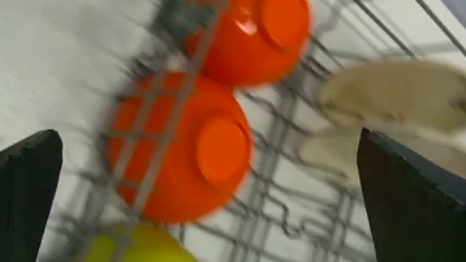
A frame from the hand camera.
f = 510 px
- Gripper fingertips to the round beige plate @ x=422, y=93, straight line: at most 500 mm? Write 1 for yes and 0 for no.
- 1
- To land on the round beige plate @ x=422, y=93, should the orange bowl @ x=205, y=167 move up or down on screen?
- Up.
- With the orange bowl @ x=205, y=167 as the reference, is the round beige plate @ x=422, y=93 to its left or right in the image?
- Right.
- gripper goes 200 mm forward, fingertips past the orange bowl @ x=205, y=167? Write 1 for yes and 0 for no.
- 1
